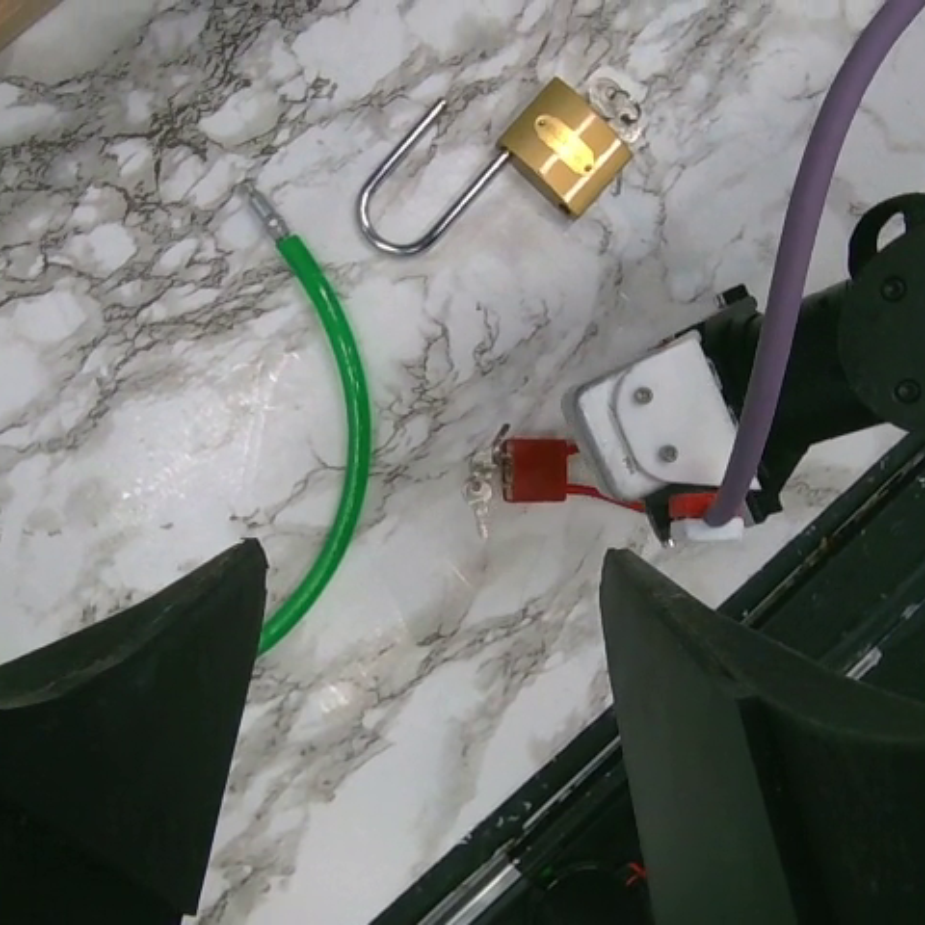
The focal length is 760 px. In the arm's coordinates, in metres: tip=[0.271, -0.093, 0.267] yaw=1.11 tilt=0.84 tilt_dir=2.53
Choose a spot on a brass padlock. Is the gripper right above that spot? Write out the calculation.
Brass padlock: at (565, 149)
Spot straight below the gripper: (376, 485)
Error right in the image: about 0.096 m
Error up in the image: about 0.171 m
Image right, in the arm's axes = (cos(yaw), sin(yaw)) = (cos(1.11), sin(1.11)) = (0.445, 0.896)
Image up, in the arm's axes = (-sin(yaw), cos(yaw)) = (-0.896, 0.445)
Move = error right * image right + error up * image up = 0.096 * (0.445, 0.896) + 0.171 * (-0.896, 0.445) = (-0.110, 0.162) m
New position = tip + move = (0.271, -0.093) + (-0.110, 0.162) = (0.161, 0.069) m
Length of the move = sqrt((-0.110)^2 + 0.162^2) = 0.196 m
Lined up (within 0.02 m)? 0.196 >= 0.02, so no
